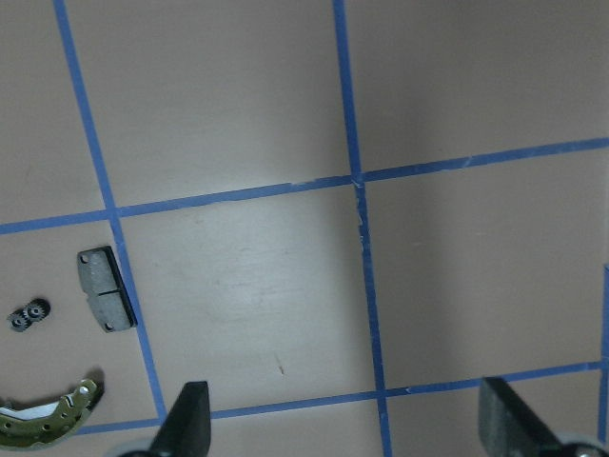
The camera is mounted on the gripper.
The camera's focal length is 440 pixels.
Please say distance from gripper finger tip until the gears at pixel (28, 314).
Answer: My estimate: 40.9 centimeters.
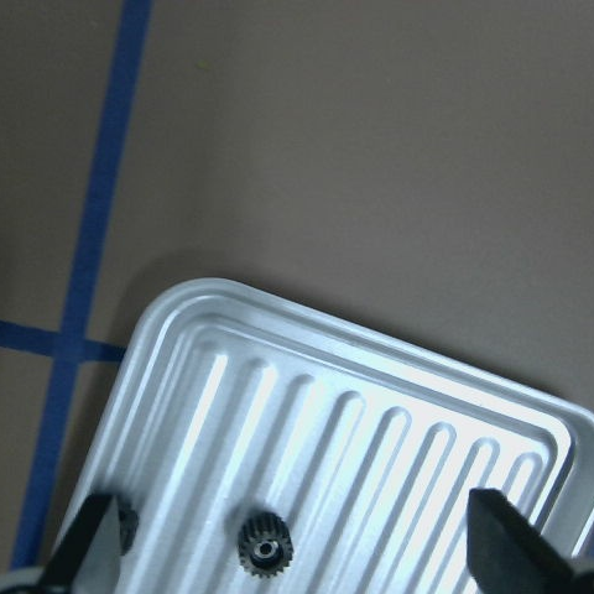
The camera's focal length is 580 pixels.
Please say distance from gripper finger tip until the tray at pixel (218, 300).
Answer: My estimate: 8.2 centimeters.
